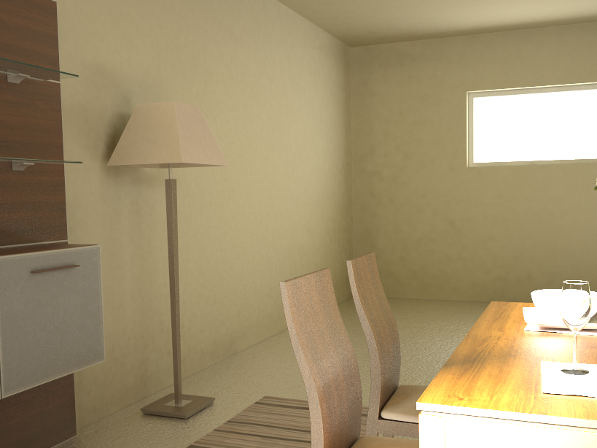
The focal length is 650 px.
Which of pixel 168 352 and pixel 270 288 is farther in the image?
pixel 270 288

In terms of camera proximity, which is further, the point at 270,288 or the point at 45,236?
the point at 270,288

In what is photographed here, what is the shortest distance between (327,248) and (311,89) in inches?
66.8

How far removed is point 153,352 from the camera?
4155 millimetres

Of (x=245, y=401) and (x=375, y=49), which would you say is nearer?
(x=245, y=401)

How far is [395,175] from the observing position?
7.59m

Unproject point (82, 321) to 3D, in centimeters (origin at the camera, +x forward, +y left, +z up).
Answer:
(302, 100, -45)

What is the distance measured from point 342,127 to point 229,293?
3.12m

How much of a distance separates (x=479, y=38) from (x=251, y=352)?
435 cm

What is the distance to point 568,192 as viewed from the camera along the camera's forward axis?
6843 mm

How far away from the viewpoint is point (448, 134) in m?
7.32

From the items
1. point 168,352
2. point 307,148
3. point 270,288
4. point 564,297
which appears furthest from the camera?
point 307,148

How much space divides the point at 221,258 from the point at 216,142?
4.26 ft

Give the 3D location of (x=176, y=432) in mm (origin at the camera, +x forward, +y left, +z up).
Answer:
(3468, 652, -1116)

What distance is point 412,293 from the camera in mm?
7574

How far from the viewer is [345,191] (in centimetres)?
758

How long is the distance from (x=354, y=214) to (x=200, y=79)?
3537 millimetres

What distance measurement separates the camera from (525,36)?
695 cm

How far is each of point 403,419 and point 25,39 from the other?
248 cm

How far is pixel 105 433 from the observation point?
3492 millimetres

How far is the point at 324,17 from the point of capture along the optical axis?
6411 millimetres

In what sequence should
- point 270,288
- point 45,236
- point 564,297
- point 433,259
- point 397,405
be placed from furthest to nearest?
1. point 433,259
2. point 270,288
3. point 45,236
4. point 397,405
5. point 564,297

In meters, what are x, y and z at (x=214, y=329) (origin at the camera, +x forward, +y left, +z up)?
(4.85, 0.63, -0.79)
